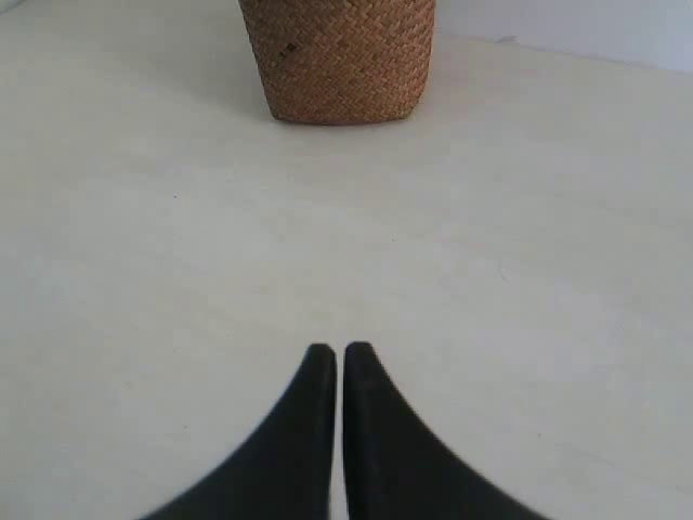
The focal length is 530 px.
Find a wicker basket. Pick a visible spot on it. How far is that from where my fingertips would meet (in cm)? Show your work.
Where the fingertips would meet: pixel (342, 379), depth ≈ 12.0 cm
Wicker basket: pixel (342, 62), depth ≈ 52.6 cm
Ahead = object depth - fingertip depth = 52.6 - 12.0 = 40.6 cm
Right of the fingertips ≈ -0.2 cm
Down from the fingertips ≈ -20.4 cm
Straight-line distance = sqrt(ahead^2 + right^2 + down^2) = sqrt(40.6^2 + (-0.2)^2 + (-20.4)^2) = 45.4 cm
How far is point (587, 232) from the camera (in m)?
0.47
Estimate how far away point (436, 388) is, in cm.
38.7
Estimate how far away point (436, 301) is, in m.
0.44
